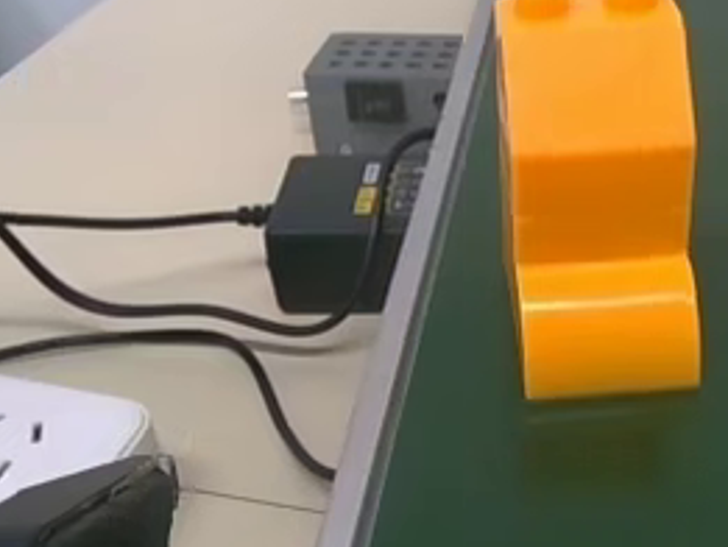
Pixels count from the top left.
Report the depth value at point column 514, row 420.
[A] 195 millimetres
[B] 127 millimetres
[A]
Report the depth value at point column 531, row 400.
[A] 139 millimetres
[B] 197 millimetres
[B]
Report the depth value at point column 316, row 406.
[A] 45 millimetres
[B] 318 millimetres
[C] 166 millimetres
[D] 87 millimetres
[B]
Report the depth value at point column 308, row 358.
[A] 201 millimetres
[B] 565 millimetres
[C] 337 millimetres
[C]
